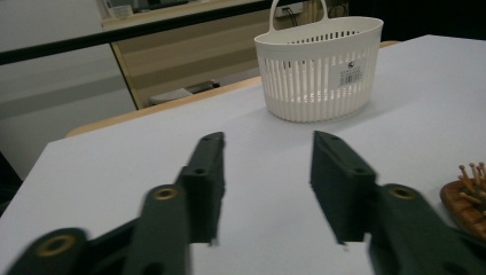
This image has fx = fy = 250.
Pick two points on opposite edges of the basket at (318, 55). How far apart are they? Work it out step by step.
True size ≈ 14.5 cm
Opposite edges: (258, 56), (373, 77)
Apparent size = sqrt((373 - 258)^2 + (77 - 56)^2) = 117 px
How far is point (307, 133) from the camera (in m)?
0.300
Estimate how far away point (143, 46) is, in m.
1.279
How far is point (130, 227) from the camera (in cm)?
6.6
